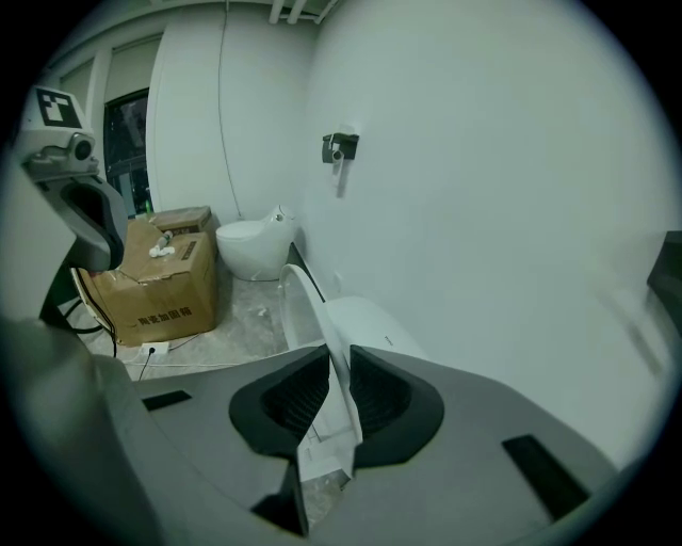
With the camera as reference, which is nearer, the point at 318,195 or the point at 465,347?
the point at 465,347

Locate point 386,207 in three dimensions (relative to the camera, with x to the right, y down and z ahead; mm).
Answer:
(161, -219, 532)

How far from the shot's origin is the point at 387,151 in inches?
18.75

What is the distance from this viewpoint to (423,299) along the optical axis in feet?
1.46

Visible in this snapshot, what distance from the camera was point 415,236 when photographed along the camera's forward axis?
1.471 feet

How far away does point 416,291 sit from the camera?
0.47 metres

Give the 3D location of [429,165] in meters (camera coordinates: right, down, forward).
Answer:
(0.243, -0.282, 0.359)

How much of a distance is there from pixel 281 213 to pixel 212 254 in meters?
0.64

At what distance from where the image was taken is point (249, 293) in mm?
1197

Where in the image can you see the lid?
[304,306]

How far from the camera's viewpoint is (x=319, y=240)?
3.746 feet

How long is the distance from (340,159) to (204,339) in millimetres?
1274

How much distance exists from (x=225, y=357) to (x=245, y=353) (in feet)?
0.41

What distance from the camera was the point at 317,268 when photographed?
1.26 metres

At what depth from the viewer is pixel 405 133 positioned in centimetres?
39.4

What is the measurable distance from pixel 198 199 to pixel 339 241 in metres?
1.54

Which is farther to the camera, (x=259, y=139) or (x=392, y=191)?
(x=259, y=139)

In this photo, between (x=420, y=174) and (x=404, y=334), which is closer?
(x=404, y=334)
